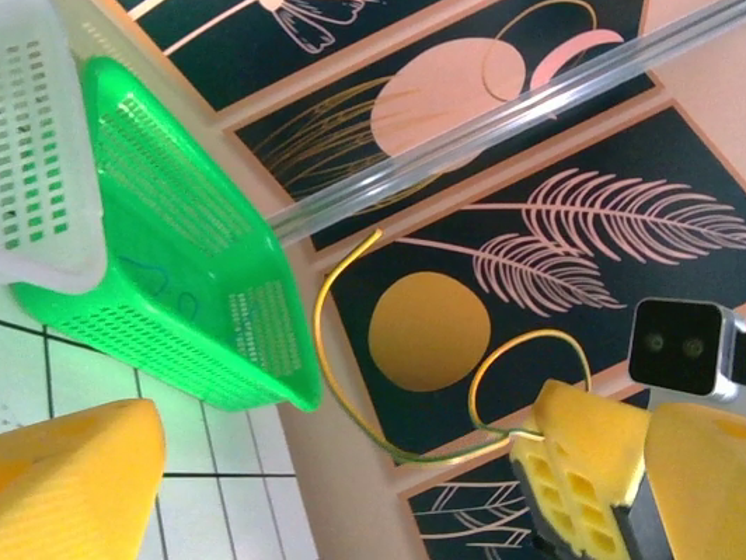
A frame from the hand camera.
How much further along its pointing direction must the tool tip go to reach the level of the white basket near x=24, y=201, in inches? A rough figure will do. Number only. 9
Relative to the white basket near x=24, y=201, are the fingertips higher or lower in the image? lower
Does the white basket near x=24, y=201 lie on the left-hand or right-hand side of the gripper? left
